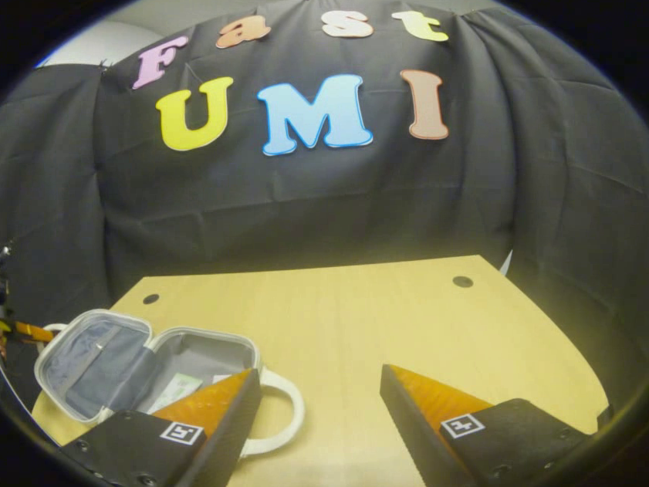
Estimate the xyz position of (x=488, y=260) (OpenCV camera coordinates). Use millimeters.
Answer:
(623, 47, 824)

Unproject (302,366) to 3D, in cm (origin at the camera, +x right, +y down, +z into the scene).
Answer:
(-3.4, 23.0, 37.4)

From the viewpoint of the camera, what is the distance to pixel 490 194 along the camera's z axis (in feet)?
2.40

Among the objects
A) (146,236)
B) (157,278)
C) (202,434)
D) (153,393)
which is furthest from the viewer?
(146,236)

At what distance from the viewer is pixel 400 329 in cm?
45.4

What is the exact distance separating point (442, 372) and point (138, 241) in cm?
112.5

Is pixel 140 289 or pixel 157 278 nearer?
pixel 140 289

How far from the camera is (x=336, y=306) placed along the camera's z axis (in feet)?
1.78

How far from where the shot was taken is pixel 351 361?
38.2cm

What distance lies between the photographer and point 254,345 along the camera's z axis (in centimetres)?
33.6

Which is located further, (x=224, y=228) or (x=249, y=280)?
(x=224, y=228)

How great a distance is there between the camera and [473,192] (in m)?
0.75

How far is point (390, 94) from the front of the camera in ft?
2.17

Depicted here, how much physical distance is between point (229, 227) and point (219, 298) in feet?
1.15

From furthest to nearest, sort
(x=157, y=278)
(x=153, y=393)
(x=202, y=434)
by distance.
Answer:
1. (x=157, y=278)
2. (x=153, y=393)
3. (x=202, y=434)

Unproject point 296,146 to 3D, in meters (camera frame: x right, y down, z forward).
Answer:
(-0.083, -0.358, 0.762)

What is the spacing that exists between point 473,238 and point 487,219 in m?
0.10

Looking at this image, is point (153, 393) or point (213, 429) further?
point (153, 393)

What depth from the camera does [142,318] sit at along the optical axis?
1.599 ft

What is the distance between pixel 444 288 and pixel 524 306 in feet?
0.74

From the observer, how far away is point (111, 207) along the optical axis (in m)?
0.78

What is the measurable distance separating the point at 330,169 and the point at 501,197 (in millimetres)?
599

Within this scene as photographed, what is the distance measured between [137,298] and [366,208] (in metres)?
0.78
